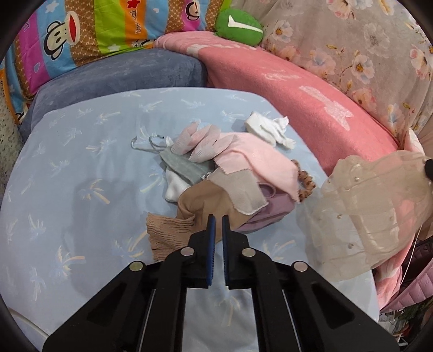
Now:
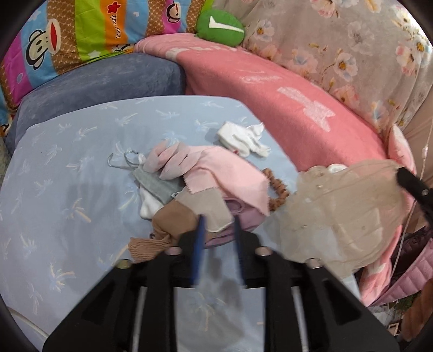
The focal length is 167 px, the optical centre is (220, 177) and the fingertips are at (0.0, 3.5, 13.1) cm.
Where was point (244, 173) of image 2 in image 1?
[276, 160]
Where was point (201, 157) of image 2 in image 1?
[233, 141]
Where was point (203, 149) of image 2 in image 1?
[235, 133]
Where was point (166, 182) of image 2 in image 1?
[195, 164]
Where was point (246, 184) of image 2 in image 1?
[278, 170]
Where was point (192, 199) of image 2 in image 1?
[226, 179]
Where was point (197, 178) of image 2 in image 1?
[230, 160]
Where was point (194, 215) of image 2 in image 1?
[227, 195]
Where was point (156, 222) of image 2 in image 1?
[182, 201]
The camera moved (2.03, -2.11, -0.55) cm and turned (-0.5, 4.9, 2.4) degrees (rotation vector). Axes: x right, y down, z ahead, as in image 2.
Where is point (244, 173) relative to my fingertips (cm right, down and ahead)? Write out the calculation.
In image 1: (276, 160)
Lens distortion: too large to triangulate
Depth by eye ≈ 20.8 cm
Right of the camera = (x - centre x) * depth / focal length = (244 - 220) * 20.8 / 167 = 3.0 cm
Down from the camera = (y - centre y) * depth / focal length = (173 - 177) * 20.8 / 167 = -0.5 cm
Offset = (right, down, depth) - fingertips = (3.0, -0.5, 20.8) - (0.0, 3.5, 13.1) = (3.0, -4.0, 7.7) cm
Would closing now pinch that exact spot? no
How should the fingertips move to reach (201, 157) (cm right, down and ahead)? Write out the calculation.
In image 1: (233, 141)
Lens distortion: small
Corrected for the turn = (233, 141) rotated by (0.5, -4.9, -2.4) degrees = (217, 139)
Parallax in y = 139 - 157 = -18 px
Pixels from centre = 139 - 177 = -38 px
Depth = (focal length * move down - pixels from centre * move ahead) / parallax = (167 * (-2.11) - (-38) * (-0.55)) / (-18) = (-352.37 - 20.9) / (-18) = -373.27 / (-18) = 20.7 cm
Right of the camera = (x - centre x) * depth / focal length = (201 - 220) * 20.7 / 167 = -2.4 cm
Down from the camera = (y - centre y) * depth / focal length = (157 - 177) * 20.7 / 167 = -2.5 cm
Offset = (right, down, depth) - fingertips = (-2.4, -2.5, 20.7) - (0.0, 3.5, 13.1) = (-2.4, -6.0, 7.6) cm
Would closing now pinch that exact spot? no
